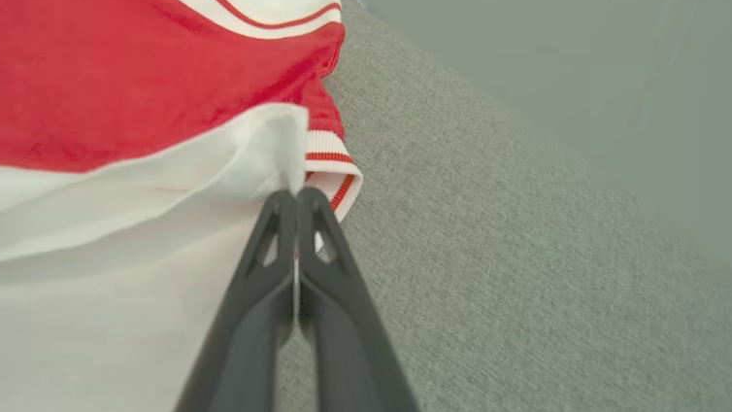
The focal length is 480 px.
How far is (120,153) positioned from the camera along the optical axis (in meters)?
0.15

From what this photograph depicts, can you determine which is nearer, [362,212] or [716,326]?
[362,212]

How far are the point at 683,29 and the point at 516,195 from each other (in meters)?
0.38

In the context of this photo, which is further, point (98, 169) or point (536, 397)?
point (536, 397)

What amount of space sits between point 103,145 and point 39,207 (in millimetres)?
33

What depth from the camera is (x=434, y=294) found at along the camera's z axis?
188 millimetres

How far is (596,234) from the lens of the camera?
26.3 cm

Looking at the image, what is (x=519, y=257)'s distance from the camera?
223 mm

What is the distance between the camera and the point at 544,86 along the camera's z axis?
59.2 cm

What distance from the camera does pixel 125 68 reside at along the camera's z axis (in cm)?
16.3

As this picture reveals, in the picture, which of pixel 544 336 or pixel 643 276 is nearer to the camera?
pixel 544 336

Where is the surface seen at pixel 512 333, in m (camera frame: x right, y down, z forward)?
(0.054, 0.048, 0.198)

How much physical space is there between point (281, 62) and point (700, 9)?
0.47m

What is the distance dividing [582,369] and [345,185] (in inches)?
4.68

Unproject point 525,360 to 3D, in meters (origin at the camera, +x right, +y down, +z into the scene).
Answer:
(0.058, 0.057, 0.195)

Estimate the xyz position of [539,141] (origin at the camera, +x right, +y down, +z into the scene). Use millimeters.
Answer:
(100, -38, 299)

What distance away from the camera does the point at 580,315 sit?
8.78 inches

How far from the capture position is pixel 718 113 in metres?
0.54

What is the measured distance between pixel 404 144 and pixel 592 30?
1.330 ft

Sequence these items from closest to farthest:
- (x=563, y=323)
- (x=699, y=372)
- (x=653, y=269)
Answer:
(x=563, y=323) → (x=699, y=372) → (x=653, y=269)

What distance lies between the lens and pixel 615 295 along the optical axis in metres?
0.24

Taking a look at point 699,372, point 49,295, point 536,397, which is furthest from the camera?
point 699,372

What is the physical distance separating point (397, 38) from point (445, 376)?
0.654 ft
